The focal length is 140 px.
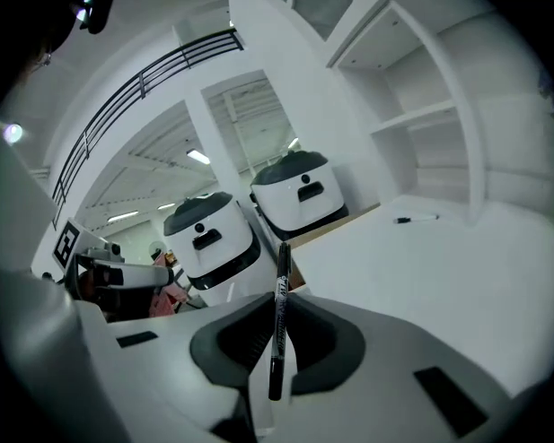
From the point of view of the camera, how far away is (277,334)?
0.088 meters

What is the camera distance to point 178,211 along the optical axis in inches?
26.74

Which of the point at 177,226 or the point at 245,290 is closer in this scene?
the point at 177,226

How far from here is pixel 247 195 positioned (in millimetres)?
1461

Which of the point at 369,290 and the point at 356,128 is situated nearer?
the point at 369,290

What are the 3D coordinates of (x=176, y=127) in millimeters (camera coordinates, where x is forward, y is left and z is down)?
(1769, 1746, -1655)

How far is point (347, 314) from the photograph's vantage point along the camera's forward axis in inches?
2.54

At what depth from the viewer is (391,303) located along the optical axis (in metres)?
0.136

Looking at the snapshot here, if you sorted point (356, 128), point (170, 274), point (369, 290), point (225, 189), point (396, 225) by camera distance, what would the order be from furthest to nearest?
point (225, 189), point (356, 128), point (396, 225), point (369, 290), point (170, 274)

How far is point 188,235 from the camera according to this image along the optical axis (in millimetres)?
683

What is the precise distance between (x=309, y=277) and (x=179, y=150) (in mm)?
3546

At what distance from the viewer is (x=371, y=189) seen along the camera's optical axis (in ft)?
2.333

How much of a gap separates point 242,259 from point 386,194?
809 mm

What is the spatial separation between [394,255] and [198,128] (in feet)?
6.153

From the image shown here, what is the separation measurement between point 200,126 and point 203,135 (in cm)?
12.1

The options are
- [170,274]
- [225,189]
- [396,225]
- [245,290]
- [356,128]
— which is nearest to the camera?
[170,274]

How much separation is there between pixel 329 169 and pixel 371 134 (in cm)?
47.5

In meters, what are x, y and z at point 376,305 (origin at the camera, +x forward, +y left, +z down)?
(0.147, -0.144, 0.120)

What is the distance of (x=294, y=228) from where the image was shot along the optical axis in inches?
30.89

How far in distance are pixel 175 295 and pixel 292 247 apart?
1.367 m

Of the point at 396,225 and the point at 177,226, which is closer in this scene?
the point at 396,225

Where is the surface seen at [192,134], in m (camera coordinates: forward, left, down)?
(2.173, 1.671, -1.755)

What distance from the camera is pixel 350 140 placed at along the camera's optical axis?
2.268 feet
